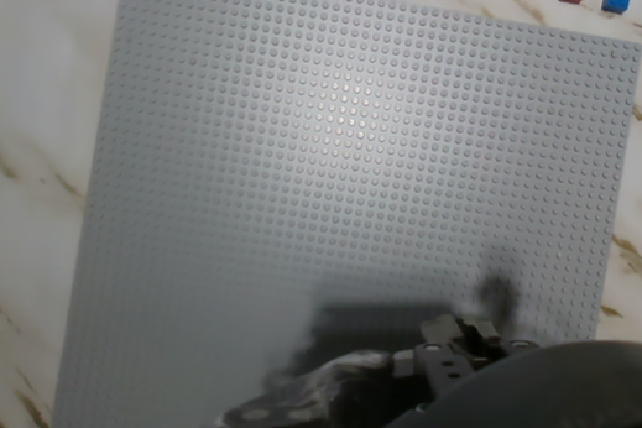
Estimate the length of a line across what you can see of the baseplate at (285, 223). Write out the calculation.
Physical size ≈ 37.8 cm
Endpoints: (89, 192), (604, 274)
Size in the image = √((604 − 89)² + (274 − 192)²) = 521 px
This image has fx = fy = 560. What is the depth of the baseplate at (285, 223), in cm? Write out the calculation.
Depth = focal length × physical size / size in the image = 560 × 37.8 / 521 = 40.6 cm
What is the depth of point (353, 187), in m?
0.41
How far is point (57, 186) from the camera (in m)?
0.40
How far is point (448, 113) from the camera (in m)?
0.41
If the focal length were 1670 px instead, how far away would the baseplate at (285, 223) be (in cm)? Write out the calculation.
Depth = focal length × physical size / size in the image = 1670 × 37.8 / 521 = 121.2 cm
